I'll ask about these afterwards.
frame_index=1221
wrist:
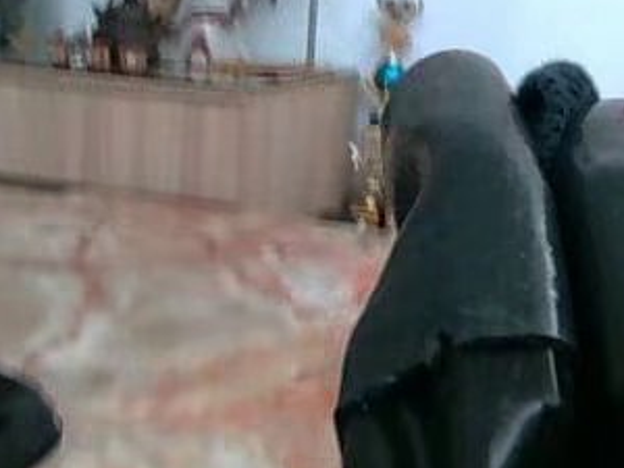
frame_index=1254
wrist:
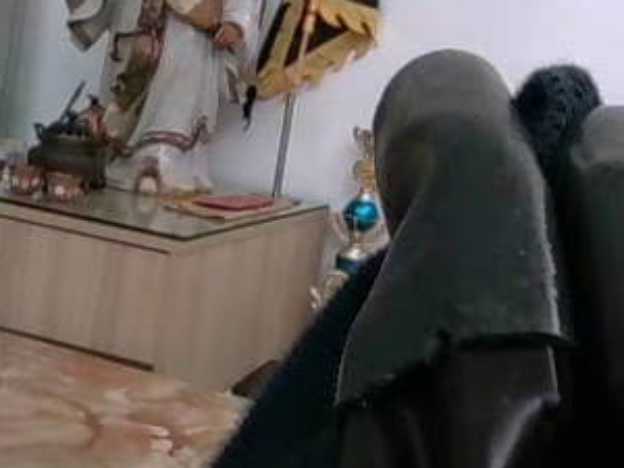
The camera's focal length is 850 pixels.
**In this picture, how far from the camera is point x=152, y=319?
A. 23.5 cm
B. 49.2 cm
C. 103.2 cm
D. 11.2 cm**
C

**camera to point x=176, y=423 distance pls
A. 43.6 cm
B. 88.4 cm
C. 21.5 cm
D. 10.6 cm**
B

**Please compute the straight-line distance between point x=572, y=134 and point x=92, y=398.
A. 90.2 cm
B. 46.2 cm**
A

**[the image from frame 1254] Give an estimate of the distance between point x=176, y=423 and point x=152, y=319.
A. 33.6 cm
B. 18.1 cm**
B

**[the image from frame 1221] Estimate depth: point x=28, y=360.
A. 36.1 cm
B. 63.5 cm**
B

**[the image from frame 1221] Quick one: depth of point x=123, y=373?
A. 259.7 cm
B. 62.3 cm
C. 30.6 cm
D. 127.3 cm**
B

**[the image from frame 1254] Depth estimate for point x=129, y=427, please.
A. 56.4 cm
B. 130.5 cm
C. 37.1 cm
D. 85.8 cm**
D

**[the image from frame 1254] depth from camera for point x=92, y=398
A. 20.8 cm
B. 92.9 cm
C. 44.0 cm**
B

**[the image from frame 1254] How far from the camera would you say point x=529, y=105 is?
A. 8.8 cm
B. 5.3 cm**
A

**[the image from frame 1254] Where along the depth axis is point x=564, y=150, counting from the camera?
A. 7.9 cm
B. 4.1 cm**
A

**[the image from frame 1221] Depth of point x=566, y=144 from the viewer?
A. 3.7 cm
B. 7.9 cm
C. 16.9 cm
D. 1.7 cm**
B

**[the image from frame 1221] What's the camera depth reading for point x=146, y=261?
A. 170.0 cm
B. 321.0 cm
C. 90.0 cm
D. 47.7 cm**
C

